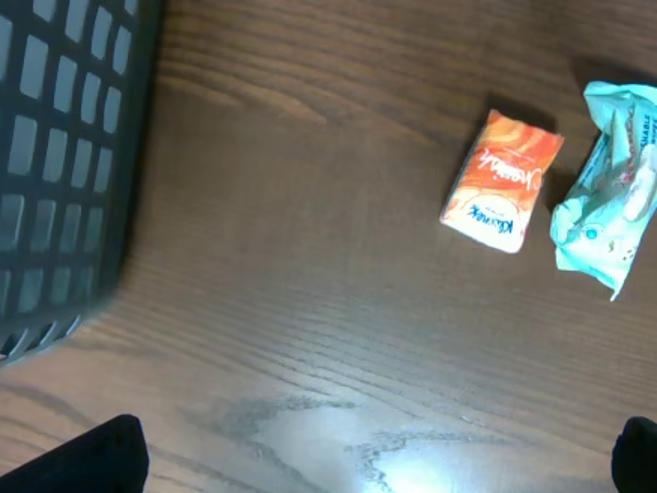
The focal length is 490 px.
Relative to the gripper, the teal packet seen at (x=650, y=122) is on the right.
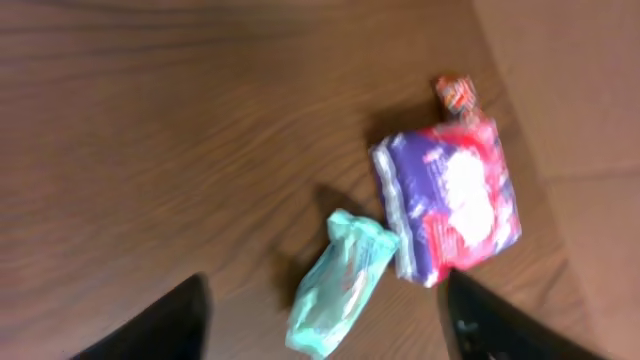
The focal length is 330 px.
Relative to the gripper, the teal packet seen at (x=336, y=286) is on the right.
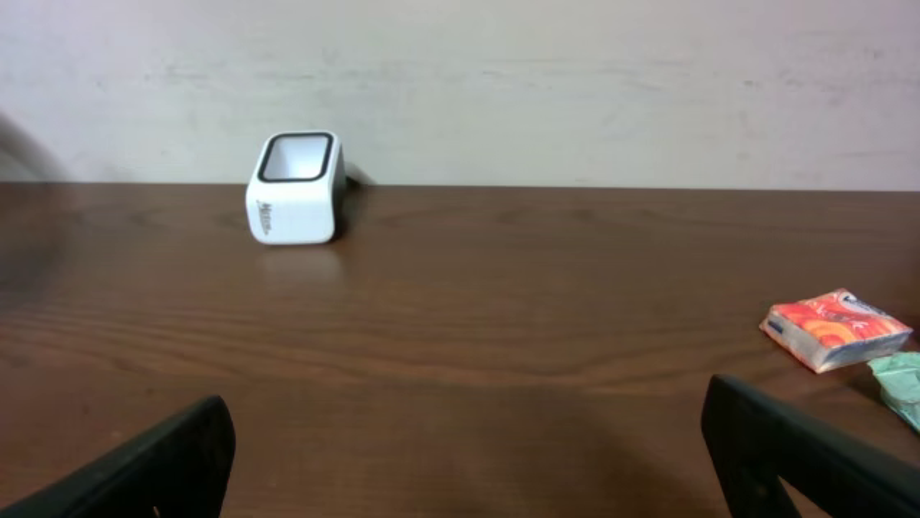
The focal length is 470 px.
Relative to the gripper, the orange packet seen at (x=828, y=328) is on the right.
